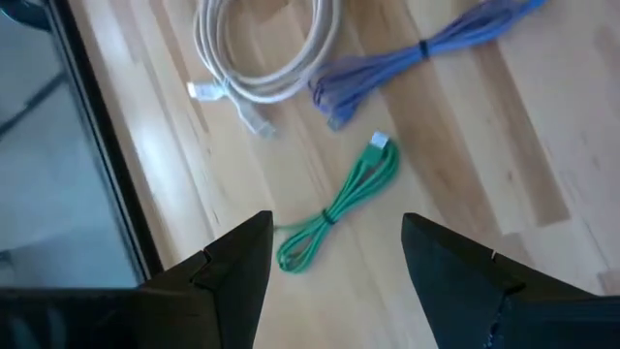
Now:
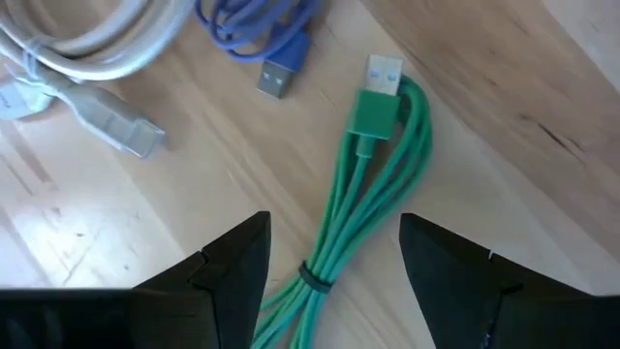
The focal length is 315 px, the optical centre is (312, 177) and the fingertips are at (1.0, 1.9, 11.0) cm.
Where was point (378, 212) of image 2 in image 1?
[363, 196]
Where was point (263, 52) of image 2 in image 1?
[332, 111]
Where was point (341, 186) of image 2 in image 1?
[350, 180]
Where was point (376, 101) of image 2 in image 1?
[373, 149]
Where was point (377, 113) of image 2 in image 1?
[372, 155]
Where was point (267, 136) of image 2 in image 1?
[324, 146]
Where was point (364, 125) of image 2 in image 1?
[366, 158]
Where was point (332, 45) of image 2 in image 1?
[364, 115]
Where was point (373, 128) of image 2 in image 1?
[369, 160]
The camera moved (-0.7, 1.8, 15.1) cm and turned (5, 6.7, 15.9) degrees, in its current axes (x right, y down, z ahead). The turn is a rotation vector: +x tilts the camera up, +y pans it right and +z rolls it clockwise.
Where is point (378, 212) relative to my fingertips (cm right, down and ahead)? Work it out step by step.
In image 1: (363, 196)
Lens distortion: small
With the camera's turn undone = (363, 196) rotated by (-5, -6.7, -15.9) degrees = (333, 213)
Disparity in x = 333 - 378 = -45 px
Pixels from centre = 333 - 312 = 21 px
Depth = (focal length * move right - pixels from centre * move ahead) / disparity = (315 * (-0.7) - 21 * 15.1) / (-45) = (-220.5 - 317.1) / (-45) = -537.6 / (-45) = 11.9 cm
Right of the camera = (x - centre x) * depth / focal length = (378 - 312) * 11.9 / 315 = 2.5 cm
Down from the camera = (y - centre y) * depth / focal length = (212 - 177) * 11.9 / 315 = 1.3 cm
Offset = (right, down, depth) - fingertips = (2.5, 1.3, 11.9) - (1.0, 1.9, 11.0) = (1.5, -0.6, 0.9) cm
Would closing now pinch that exact spot? maybe
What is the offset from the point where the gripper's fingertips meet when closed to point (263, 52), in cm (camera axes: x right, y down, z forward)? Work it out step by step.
In image 1: (332, 111)
Lens distortion: small
With the camera's turn undone = (332, 111) rotated by (-5, -6.7, -15.9) degrees = (281, 141)
Disparity in y = 141 - 52 = 89 px
Pixels from centre = 141 - 177 = -36 px
Depth = (focal length * move down - pixels from centre * move ahead) / disparity = (315 * 1.8 - (-36) * 15.1) / 89 = (567 - (-543.6)) / 89 = 1110.6 / 89 = 12.5 cm
Right of the camera = (x - centre x) * depth / focal length = (263 - 312) * 12.5 / 315 = -1.9 cm
Down from the camera = (y - centre y) * depth / focal length = (52 - 177) * 12.5 / 315 = -5.0 cm
Offset = (right, down, depth) - fingertips = (-1.9, -5.0, 12.5) - (1.0, 1.9, 11.0) = (-2.9, -6.9, 1.5) cm
Would closing now pinch that exact spot? no
